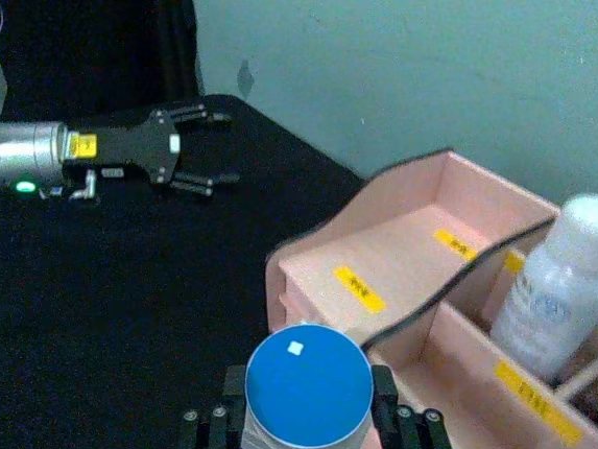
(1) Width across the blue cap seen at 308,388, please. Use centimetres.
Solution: 4.6
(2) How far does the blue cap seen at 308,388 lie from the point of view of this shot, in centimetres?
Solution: 15.1
